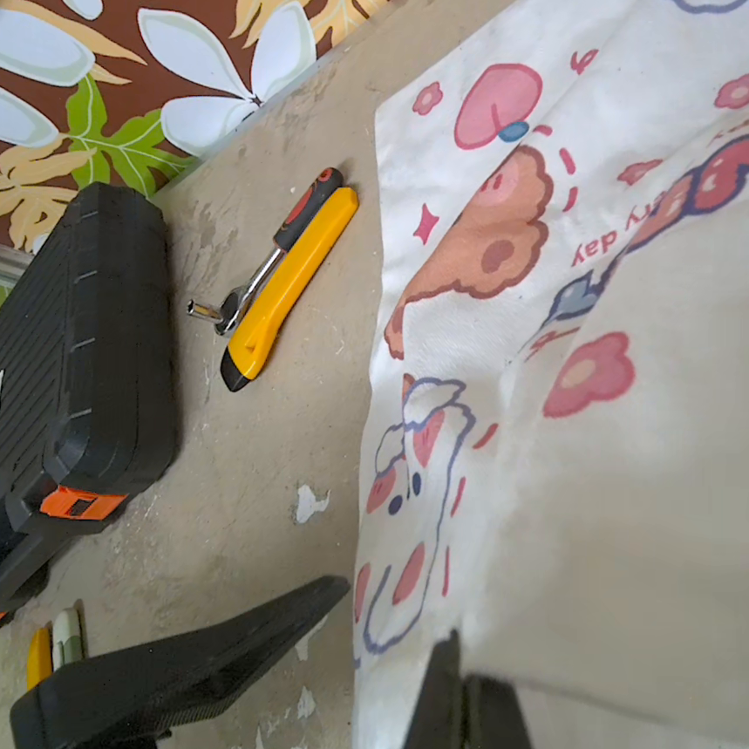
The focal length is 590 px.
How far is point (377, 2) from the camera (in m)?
0.480
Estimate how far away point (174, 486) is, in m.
0.455
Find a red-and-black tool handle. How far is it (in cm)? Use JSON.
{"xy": [330, 178], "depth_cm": 40.2}
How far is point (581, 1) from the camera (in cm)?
31.5
